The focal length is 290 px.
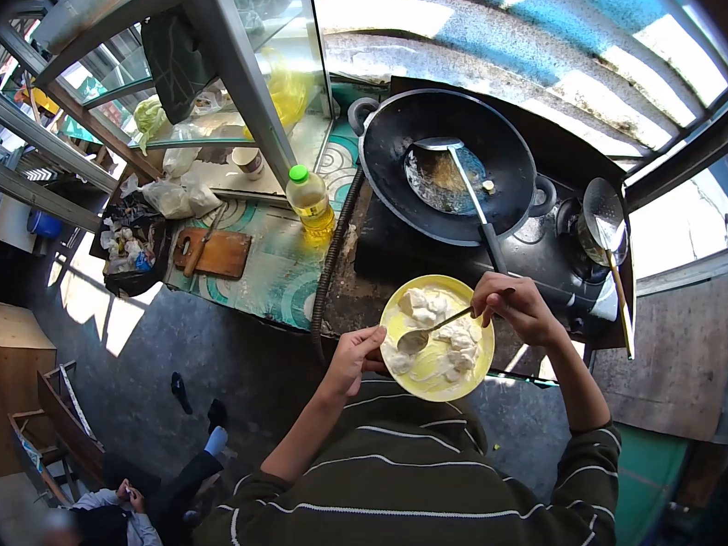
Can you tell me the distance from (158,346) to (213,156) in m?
1.255

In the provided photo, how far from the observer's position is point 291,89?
0.450m

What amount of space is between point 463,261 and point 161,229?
71.8cm

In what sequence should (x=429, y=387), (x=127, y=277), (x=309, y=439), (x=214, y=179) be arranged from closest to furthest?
(x=309, y=439) < (x=429, y=387) < (x=127, y=277) < (x=214, y=179)

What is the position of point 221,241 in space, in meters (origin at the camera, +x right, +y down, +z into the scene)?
(-0.349, -0.079, 0.634)

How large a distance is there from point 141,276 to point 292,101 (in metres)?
0.536

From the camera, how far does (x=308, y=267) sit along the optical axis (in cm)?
65.2

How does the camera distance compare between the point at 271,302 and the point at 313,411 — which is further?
the point at 271,302

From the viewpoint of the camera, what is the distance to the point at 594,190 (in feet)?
1.548

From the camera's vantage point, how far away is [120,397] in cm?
120.1

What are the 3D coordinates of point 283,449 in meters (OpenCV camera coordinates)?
(-0.109, 0.244, 0.326)

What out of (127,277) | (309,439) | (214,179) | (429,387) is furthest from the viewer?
(214,179)

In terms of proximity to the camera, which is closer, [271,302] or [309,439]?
[309,439]

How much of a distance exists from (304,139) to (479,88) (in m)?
0.458

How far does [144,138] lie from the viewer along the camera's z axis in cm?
46.1

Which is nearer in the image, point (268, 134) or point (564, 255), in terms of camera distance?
point (268, 134)

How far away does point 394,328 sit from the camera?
15.45 inches

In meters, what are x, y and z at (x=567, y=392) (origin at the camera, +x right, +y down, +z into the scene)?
(0.265, 0.151, 0.273)

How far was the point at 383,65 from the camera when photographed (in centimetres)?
52.8

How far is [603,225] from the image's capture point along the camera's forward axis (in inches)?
19.75

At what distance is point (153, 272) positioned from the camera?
0.576 m

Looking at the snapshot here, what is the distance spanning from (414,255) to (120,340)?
1876 millimetres

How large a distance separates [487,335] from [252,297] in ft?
1.690
